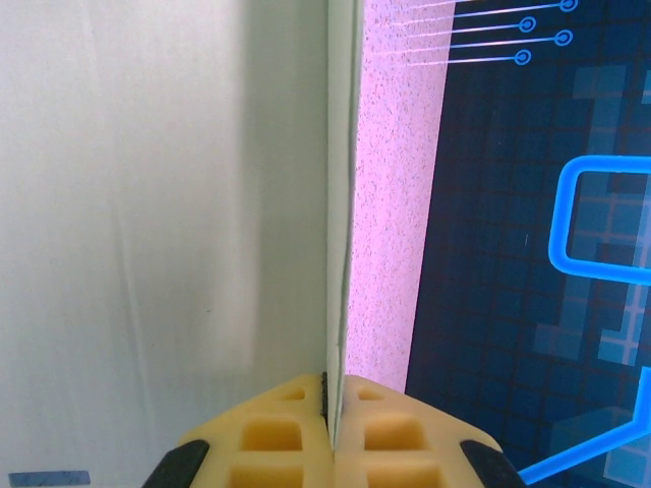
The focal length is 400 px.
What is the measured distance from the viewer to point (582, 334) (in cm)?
44.0

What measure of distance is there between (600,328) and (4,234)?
515 mm

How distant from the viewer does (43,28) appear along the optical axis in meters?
0.106

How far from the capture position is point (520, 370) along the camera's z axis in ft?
1.540

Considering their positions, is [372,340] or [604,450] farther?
[604,450]

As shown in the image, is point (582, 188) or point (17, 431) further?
point (582, 188)

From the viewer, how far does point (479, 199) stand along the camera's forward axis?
48.4cm

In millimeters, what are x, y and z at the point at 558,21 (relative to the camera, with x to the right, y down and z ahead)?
(260, -254, 441)

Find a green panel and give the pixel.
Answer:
(153,203)

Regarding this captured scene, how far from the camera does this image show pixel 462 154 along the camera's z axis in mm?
491

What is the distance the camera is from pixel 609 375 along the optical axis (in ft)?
1.411

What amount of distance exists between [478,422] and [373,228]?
31.3cm

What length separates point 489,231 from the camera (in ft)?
1.574

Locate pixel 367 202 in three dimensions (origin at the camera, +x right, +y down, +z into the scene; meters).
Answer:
(0.033, -0.037, 0.327)

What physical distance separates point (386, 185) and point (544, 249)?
0.227 metres

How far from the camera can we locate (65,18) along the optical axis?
0.360 feet

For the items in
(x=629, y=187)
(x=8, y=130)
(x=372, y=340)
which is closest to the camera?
(x=8, y=130)

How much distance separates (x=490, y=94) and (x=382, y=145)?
0.732ft
